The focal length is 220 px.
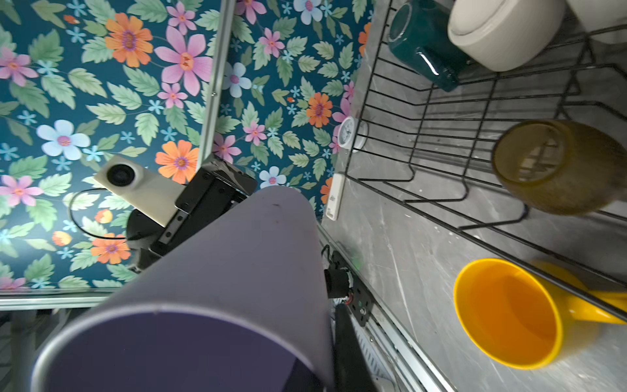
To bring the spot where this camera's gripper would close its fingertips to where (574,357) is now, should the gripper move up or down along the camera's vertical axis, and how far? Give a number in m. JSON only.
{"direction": "down", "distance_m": 0.105}

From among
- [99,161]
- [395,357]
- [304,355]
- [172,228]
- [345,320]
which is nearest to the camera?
[304,355]

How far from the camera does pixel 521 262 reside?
16.9cm

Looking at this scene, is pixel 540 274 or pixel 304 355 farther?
pixel 540 274

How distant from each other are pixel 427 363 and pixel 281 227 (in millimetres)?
379

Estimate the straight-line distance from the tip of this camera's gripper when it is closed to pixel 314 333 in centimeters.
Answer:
3.2

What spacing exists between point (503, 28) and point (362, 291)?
1.533 ft

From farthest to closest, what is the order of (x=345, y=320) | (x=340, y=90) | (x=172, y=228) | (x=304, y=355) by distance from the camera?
1. (x=340, y=90)
2. (x=172, y=228)
3. (x=345, y=320)
4. (x=304, y=355)

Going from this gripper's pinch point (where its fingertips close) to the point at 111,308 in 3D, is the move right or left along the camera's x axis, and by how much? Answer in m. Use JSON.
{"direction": "left", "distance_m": 0.050}

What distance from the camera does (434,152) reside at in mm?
389

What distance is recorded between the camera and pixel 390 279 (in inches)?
17.36

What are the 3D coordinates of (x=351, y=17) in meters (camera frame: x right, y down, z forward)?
(0.073, -0.519, 0.708)

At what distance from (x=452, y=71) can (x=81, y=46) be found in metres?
0.778

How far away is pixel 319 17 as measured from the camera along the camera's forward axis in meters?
0.674

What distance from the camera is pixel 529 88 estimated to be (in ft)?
0.906

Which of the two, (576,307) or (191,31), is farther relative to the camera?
(191,31)

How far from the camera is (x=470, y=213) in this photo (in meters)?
0.321

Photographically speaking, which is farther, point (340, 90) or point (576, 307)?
point (340, 90)

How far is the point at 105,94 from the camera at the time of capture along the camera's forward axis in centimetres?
53.6

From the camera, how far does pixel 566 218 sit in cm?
23.2

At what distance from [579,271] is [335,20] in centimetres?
78.2

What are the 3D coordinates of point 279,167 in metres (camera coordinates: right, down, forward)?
(-0.165, -0.070, 0.744)

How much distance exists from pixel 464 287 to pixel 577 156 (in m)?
0.145

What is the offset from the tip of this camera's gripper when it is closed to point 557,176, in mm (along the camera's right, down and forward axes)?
(158, -58, 57)

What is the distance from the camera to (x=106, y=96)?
53.8cm

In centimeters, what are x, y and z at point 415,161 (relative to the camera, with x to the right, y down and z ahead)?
(16.9, -5.1, 42.8)

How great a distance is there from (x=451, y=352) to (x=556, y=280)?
0.232 metres
